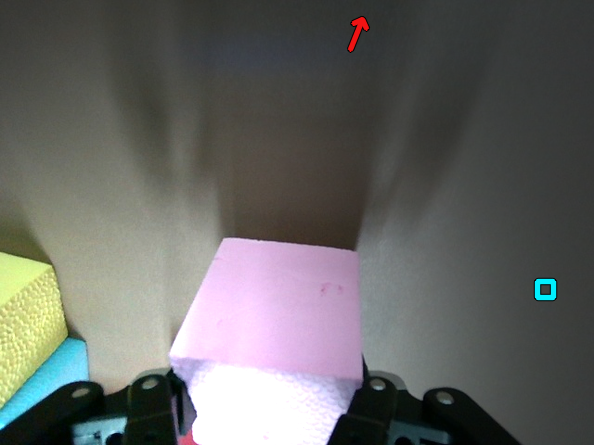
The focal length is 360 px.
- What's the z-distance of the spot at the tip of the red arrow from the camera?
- 12.8 cm
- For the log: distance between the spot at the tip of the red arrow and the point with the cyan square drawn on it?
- 15.0 cm
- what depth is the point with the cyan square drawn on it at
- 17.4 cm
